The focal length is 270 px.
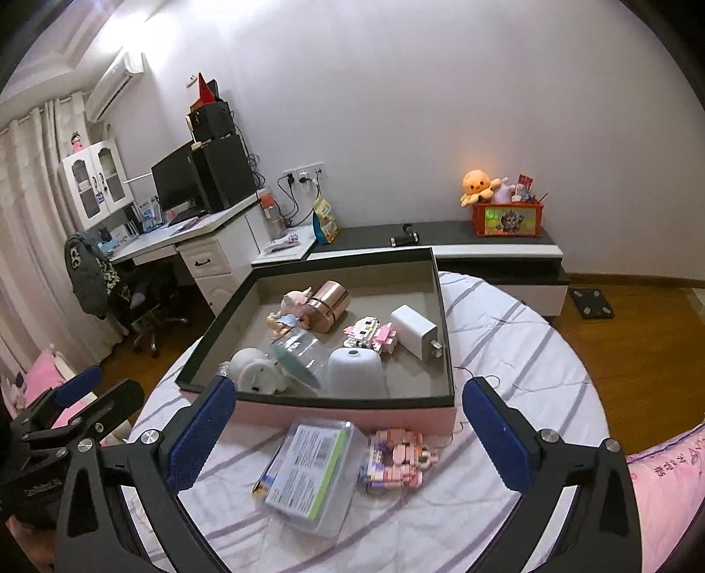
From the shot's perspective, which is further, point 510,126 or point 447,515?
point 510,126

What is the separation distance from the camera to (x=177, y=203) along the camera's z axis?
147.2 centimetres

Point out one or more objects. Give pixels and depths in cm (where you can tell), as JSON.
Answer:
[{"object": "clear plastic case", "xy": [313, 472]}, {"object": "white charger", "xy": [414, 326], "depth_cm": 26.4}, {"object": "white dome", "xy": [355, 373], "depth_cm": 22.8}, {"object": "low black-and-white cabinet", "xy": [485, 251], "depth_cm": 100.1}, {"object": "pink block model", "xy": [395, 459], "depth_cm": 17.9}, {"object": "block toy", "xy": [368, 333], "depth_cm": 28.9}]

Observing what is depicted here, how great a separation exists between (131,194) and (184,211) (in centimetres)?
90.4

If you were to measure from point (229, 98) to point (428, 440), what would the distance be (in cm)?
176.9

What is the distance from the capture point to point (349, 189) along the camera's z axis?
4.479 ft

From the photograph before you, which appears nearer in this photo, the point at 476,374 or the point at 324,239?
the point at 476,374

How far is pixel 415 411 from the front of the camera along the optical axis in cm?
18.6

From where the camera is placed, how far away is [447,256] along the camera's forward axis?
3.439ft

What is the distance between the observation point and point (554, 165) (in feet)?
3.095

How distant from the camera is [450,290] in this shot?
35.6 cm

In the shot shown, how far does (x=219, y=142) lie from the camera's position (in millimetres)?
1091

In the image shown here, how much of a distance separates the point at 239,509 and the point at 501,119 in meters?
1.529

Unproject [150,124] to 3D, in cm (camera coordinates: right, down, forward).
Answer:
(-148.1, -133.8, 129.6)

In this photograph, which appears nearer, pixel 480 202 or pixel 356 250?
pixel 480 202

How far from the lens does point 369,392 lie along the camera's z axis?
0.754 ft

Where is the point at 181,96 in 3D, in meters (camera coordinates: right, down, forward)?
(-1.090, -1.354, 1.148)

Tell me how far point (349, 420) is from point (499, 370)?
0.157 meters
